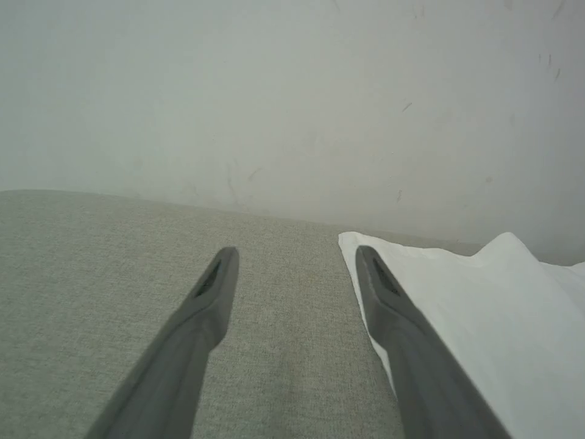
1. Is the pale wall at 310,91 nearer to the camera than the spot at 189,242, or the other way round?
The spot at 189,242 is closest.
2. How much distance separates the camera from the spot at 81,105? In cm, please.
Estimated at 43 cm.
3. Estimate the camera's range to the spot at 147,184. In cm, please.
The camera is 49 cm from the spot at 147,184.
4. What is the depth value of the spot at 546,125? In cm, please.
The depth is 39 cm.
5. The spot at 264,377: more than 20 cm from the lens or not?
no
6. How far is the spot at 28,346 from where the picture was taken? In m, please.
It's roughly 0.17 m from the lens.
